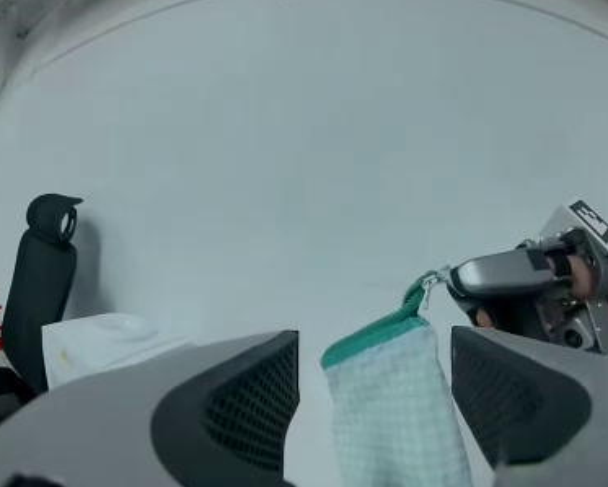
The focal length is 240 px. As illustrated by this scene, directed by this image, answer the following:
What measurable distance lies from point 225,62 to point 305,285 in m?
0.794

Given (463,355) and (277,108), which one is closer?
(463,355)

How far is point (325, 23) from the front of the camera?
0.659m

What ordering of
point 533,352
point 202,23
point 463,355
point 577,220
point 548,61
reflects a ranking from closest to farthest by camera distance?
point 533,352 → point 463,355 → point 577,220 → point 548,61 → point 202,23

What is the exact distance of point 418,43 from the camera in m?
0.563

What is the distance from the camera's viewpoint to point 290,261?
643 millimetres

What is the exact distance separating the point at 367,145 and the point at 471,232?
0.355 m

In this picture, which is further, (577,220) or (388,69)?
(388,69)

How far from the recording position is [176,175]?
2.522 feet

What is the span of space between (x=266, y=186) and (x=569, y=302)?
26.14 inches

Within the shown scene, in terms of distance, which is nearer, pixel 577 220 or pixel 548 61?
pixel 577 220

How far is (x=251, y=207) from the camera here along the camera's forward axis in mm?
682

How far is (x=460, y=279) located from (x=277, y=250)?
0.530m

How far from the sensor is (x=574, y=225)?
133 millimetres

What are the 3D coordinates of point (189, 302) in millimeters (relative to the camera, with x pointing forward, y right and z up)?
(725, -329, -169)

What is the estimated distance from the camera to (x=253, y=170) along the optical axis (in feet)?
2.257

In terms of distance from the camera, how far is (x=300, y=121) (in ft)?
2.154

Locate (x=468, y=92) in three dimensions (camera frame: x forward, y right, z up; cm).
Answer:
(51.6, 45.2, 43.9)

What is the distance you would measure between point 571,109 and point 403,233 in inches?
28.19

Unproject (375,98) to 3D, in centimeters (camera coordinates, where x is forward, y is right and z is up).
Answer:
(59.7, 18.3, 40.7)

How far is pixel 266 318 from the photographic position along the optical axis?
2.153ft

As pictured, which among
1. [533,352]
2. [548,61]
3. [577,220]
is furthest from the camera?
[548,61]

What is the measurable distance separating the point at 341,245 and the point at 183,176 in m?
0.534
